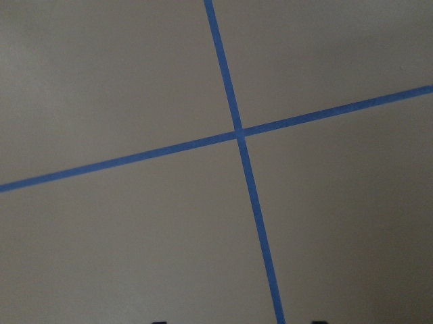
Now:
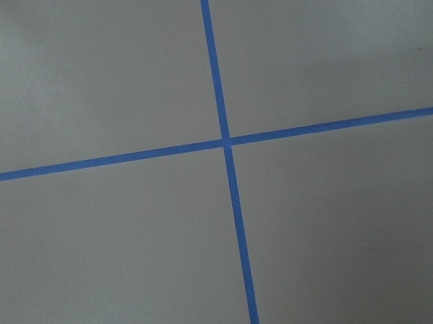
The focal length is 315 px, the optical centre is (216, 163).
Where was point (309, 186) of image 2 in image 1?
[326, 172]
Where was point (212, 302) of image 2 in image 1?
[238, 290]
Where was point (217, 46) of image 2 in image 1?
[222, 35]
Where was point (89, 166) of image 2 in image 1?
[106, 168]
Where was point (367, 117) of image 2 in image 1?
[382, 96]
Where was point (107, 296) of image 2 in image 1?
[136, 291]
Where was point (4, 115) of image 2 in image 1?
[17, 125]
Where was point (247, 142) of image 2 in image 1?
[260, 132]
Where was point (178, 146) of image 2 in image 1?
[192, 142]
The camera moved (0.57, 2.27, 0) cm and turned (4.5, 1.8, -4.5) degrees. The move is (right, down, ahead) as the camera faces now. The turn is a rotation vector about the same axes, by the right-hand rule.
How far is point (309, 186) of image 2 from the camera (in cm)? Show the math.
Same point in image 1: (326, 172)
Lens distortion: small
Without the rotation = (326, 172) rotated by (-4.5, -1.8, 4.5) degrees = (314, 205)
Disparity in y = 205 - 186 = 19 px
Pixels from centre = 205 - 163 = 42 px
Depth = (focal length * move down - pixels from centre * move ahead) / disparity = (315 * 2.27 - 42 * 0) / 19 = (715.05 - 0) / 19 = 715.05 / 19 = 37.6 cm
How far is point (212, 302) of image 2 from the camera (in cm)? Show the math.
Same point in image 1: (238, 290)
Lens distortion: small
Without the rotation = (238, 290) rotated by (-4.5, -1.8, 4.5) degrees = (217, 321)
Disparity in y = 321 - 302 = 19 px
Pixels from centre = 321 - 163 = 158 px
Depth = (focal length * move down - pixels from centre * move ahead) / disparity = (315 * 2.27 - 158 * 0) / 19 = (715.05 - 0) / 19 = 715.05 / 19 = 37.6 cm
